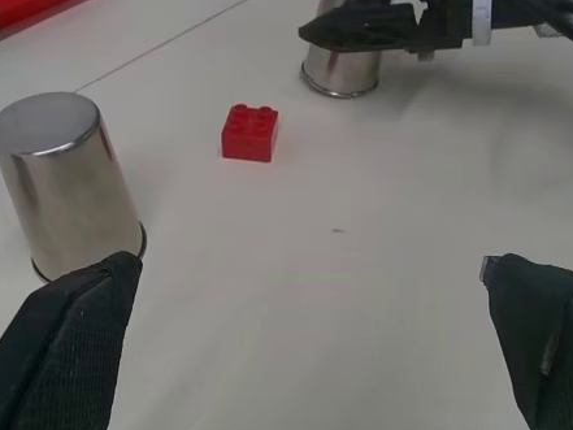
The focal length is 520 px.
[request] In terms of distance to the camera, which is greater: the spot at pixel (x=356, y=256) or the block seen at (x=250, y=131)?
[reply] The block seen at (x=250, y=131), I'd say.
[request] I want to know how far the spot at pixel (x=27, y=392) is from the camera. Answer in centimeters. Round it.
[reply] Estimated at 6cm.
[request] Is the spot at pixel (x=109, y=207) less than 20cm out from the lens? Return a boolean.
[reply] False
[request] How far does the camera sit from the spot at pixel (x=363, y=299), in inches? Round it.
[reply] Maybe 10in.
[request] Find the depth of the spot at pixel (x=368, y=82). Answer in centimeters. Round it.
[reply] 37cm.
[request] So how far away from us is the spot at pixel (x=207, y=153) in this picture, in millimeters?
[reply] The spot at pixel (x=207, y=153) sits about 321mm away.
